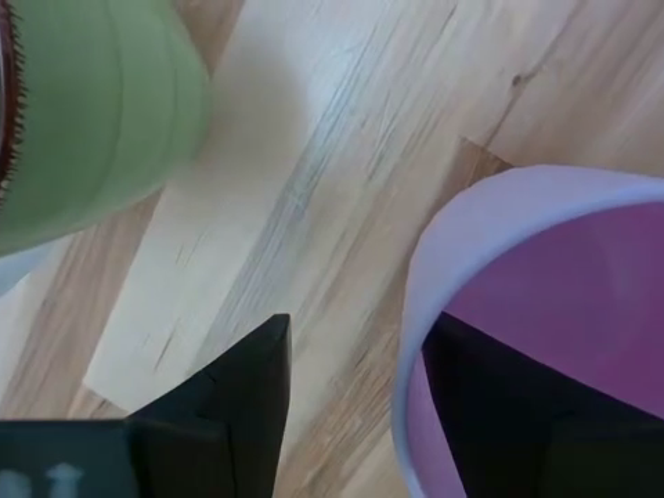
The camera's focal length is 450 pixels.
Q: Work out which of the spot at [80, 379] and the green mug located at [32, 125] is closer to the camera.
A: The green mug located at [32, 125]
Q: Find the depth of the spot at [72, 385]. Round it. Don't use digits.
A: Twenty-one centimetres
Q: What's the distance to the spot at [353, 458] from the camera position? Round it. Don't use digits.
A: Twenty centimetres
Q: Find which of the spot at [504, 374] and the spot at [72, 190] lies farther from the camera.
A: The spot at [72, 190]
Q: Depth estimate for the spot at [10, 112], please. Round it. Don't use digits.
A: Seven centimetres
